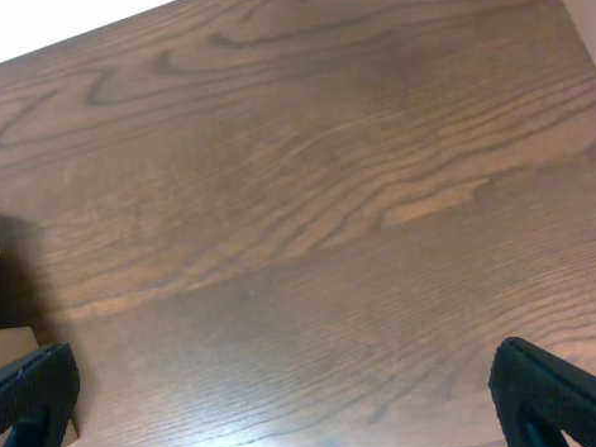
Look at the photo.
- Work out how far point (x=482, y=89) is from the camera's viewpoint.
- Approx. 18.1 inches.
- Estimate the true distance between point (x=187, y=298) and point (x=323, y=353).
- Approx. 6.1 inches.
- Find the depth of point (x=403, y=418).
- Approx. 16.0 inches.
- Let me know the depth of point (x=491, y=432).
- Approx. 15.7 inches.
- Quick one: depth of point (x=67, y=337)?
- Approx. 17.2 inches.
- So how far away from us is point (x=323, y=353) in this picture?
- Approx. 16.6 inches.
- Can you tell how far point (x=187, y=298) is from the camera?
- Approx. 17.2 inches.
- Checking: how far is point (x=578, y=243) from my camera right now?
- Approx. 16.8 inches.
